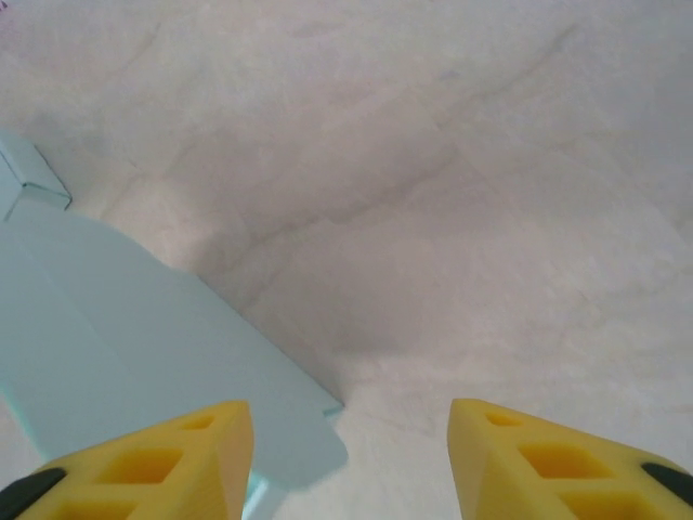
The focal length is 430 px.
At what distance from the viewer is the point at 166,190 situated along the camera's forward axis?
35.5 cm

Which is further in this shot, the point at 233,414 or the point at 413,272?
the point at 413,272

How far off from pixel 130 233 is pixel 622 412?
1.210 ft

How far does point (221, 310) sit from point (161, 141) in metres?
0.175

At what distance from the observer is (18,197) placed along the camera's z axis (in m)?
0.367

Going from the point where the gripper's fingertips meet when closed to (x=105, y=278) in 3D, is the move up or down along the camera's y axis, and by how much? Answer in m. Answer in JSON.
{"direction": "up", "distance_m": 0.026}

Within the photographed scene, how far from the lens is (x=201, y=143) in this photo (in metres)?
0.348

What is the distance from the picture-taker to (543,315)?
8.96 inches

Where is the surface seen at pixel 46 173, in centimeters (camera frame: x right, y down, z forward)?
(-28.2, -8.4, 40.3)

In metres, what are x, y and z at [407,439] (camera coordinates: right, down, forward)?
(0.038, 0.103, 0.244)

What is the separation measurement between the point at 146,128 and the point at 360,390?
0.295m

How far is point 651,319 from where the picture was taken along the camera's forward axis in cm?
20.8

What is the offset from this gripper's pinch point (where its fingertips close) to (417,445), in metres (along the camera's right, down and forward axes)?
(0.042, 0.070, 0.149)

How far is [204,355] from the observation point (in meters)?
0.205

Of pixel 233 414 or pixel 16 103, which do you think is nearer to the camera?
pixel 233 414

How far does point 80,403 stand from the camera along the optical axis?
0.123m

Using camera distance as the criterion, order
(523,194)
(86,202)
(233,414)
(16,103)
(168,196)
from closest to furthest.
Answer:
(233,414), (523,194), (168,196), (86,202), (16,103)

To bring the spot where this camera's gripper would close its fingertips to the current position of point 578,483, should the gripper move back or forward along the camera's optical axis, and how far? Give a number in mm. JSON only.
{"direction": "back", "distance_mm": 35}

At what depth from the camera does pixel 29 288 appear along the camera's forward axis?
16.1 centimetres

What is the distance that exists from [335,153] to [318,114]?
0.114 ft

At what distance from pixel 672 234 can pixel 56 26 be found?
59.4 cm

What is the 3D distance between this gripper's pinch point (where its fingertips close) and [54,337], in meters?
0.112

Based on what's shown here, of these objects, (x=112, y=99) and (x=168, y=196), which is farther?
(x=112, y=99)

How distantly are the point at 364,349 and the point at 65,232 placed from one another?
18.3 centimetres

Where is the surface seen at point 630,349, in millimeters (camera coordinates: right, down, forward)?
(144, 44, 209)

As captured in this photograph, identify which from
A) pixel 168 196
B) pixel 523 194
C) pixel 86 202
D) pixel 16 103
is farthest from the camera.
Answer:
pixel 16 103

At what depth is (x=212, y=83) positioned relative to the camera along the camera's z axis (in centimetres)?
35.5
